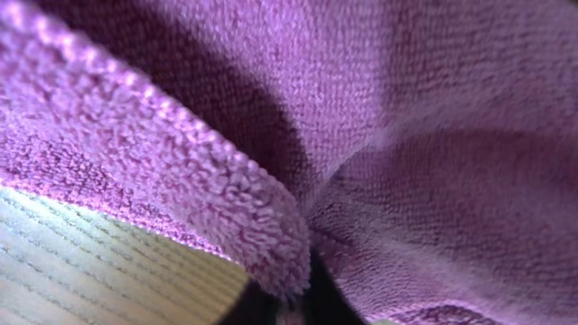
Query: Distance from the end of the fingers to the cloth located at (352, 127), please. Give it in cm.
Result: ~5.0 centimeters
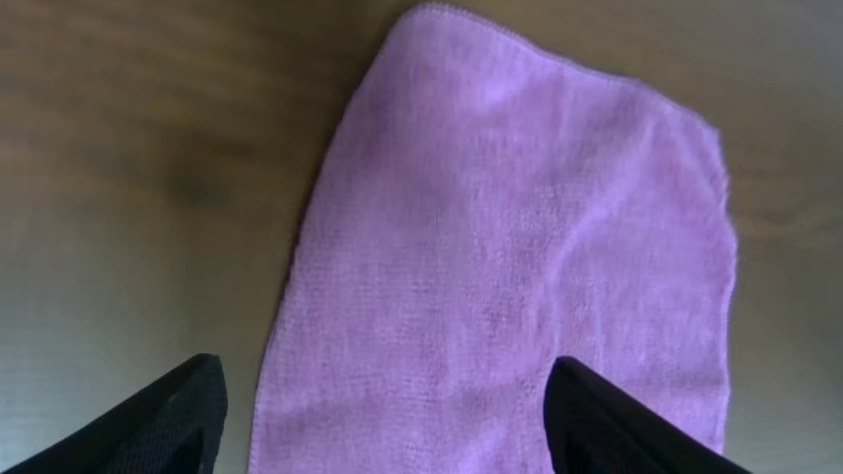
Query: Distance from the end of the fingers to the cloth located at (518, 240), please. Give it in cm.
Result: ~15.6 centimeters
